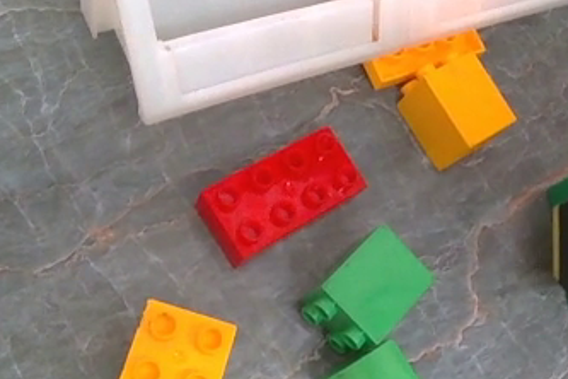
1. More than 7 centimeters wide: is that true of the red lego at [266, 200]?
No
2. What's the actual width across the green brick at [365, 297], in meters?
roughly 0.031 meters
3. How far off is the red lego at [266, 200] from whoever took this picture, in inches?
Depth: 10.7 inches.
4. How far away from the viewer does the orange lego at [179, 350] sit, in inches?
About 8.8 inches from the camera.
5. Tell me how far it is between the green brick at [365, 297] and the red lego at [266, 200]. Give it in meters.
Straight line: 0.056 meters.
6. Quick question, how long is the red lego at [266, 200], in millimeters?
I'd say 66 millimeters.
